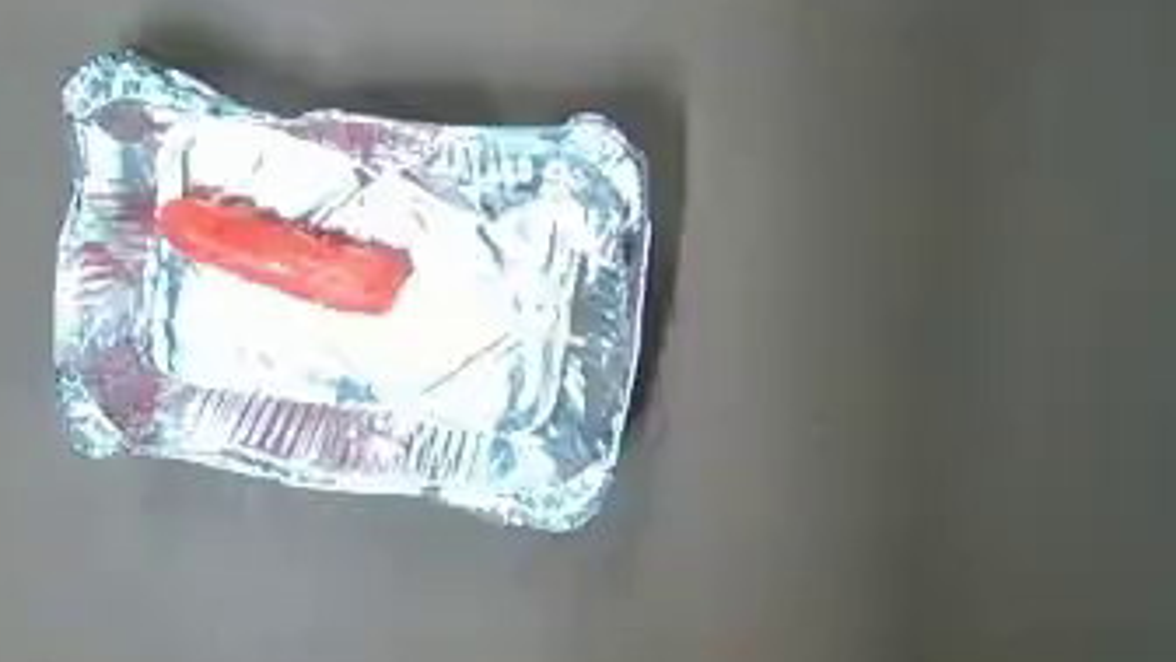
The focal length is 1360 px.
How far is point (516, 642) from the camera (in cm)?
59.2
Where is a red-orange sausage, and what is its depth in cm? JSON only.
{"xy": [341, 271], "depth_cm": 53.5}
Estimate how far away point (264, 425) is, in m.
0.55
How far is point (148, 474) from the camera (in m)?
0.59
